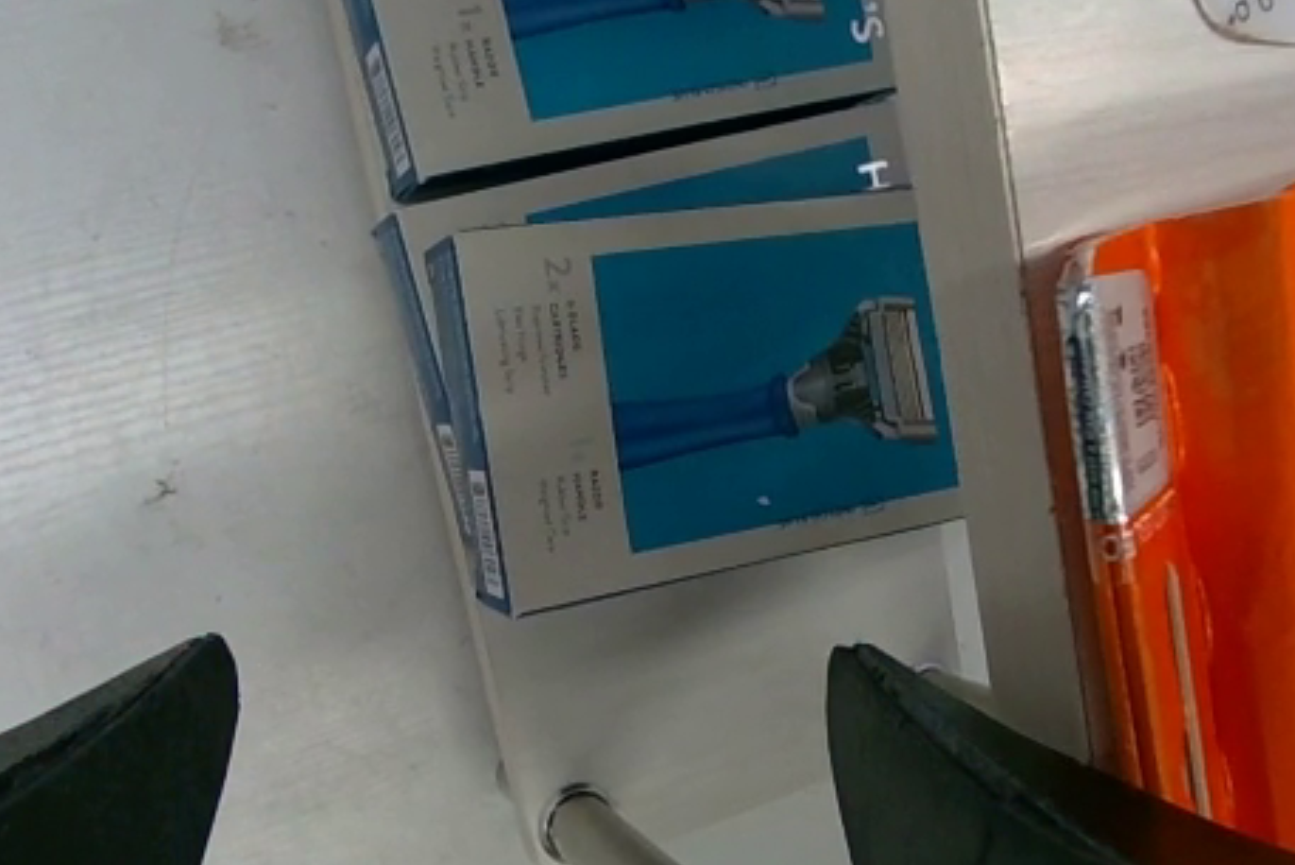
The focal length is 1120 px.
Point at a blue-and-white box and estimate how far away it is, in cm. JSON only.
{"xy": [695, 392], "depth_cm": 34.4}
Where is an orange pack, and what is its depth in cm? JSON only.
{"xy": [1273, 361], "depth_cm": 9.9}
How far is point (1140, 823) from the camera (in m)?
0.086
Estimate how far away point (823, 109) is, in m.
0.391
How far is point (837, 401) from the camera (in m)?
0.362
